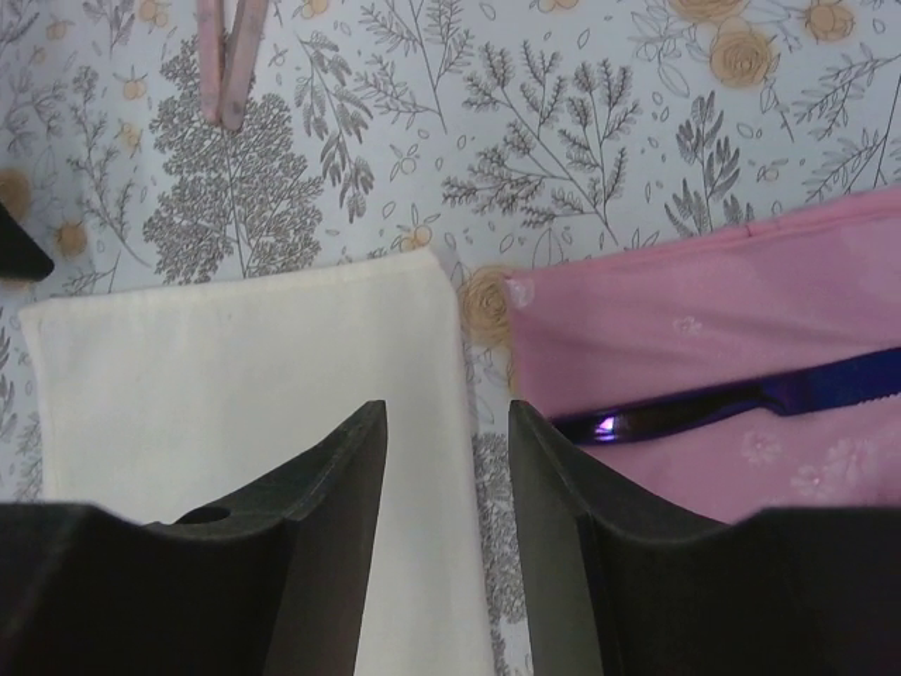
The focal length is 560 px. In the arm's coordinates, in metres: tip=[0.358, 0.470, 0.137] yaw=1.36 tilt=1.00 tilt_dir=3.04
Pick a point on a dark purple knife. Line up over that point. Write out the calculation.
Dark purple knife: pixel (862, 379)
Where the gripper would land: (492, 412)
Offset right in the picture ≈ 0.158 m
Offset up in the picture ≈ 0.013 m
Picture right, in the arm's axes = (cos(yaw), sin(yaw)) = (cos(1.36), sin(1.36)) = (0.209, 0.978)
Picture up, in the arm's axes = (-sin(yaw), cos(yaw)) = (-0.978, 0.209)
Move = offset right · picture right + offset up · picture up = 0.158 · (0.209, 0.978) + 0.013 · (-0.978, 0.209) = (0.020, 0.157) m
Target = tip + move = (0.358, 0.470) + (0.020, 0.157) = (0.378, 0.627) m
Distance to move = √(0.020² + 0.157²) = 0.158 m
Lined up before moving (within 0.02 m)? 0.158 ≥ 0.02, so no
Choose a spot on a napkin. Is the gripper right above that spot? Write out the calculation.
Napkin: pixel (179, 393)
Where the gripper would land: (492, 412)
Offset right in the picture ≈ -0.168 m
Offset up in the picture ≈ 0.009 m
Picture right, in the arm's axes = (cos(yaw), sin(yaw)) = (cos(1.36), sin(1.36)) = (0.209, 0.978)
Picture up, in the arm's axes = (-sin(yaw), cos(yaw)) = (-0.978, 0.209)
Move = offset right · picture right + offset up · picture up = -0.168 · (0.209, 0.978) + 0.009 · (-0.978, 0.209) = (-0.044, -0.162) m
Target = tip + move = (0.358, 0.470) + (-0.044, -0.162) = (0.314, 0.308) m
Distance to move = √((-0.044)² + (-0.162)²) = 0.168 m
Lined up (within 0.02 m)? 0.168 ≥ 0.02, so no
